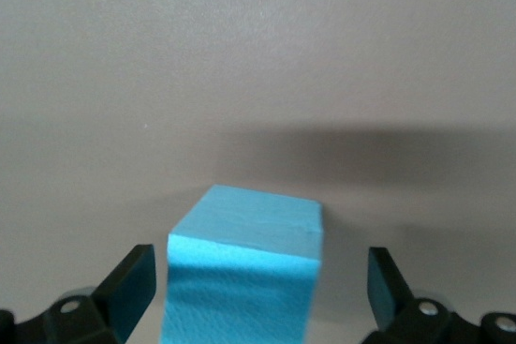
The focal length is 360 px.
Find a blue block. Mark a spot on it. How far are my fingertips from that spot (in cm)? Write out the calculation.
Where the fingertips would meet: at (265, 255), depth ≈ 16.4 cm
Blue block: at (245, 248), depth ≈ 13.7 cm
Ahead = object depth − fingertip depth = 13.7 − 16.4 = -2.7 cm
Right of the fingertips ≈ -0.6 cm
Down from the fingertips ≈ -1.2 cm
Distance = √(ahead² + right² + down²) = √((-2.7)² + (-0.6)² + (-1.2)²) = 3.0 cm
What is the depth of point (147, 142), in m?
0.205
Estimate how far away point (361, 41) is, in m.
0.186
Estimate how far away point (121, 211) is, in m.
0.213
